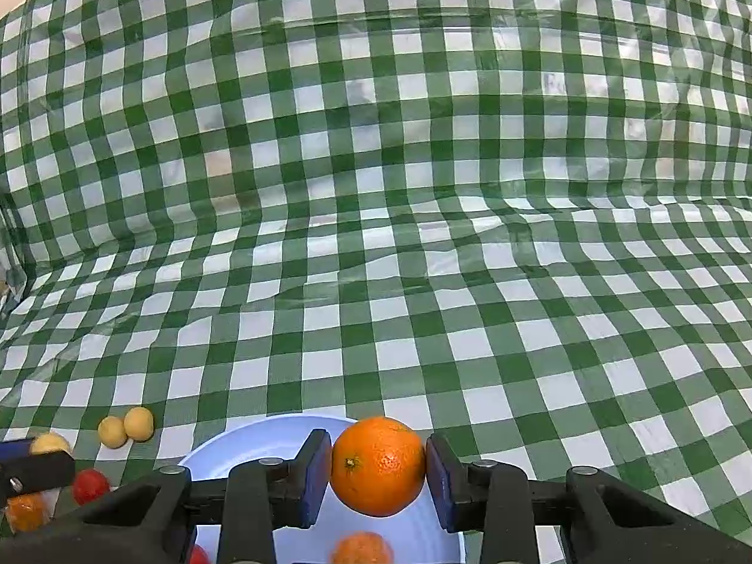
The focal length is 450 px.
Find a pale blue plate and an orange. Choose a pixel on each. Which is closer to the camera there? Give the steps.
Pale blue plate: pixel (414, 534), depth ~ 24.8 cm
Orange: pixel (377, 472), depth ~ 12.3 cm
Depths: 12.3 < 24.8
Answer: orange
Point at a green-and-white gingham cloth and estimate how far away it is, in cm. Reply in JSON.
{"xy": [491, 190], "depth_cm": 54.4}
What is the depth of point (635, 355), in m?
0.341
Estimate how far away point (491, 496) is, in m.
0.082
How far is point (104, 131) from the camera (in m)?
0.445
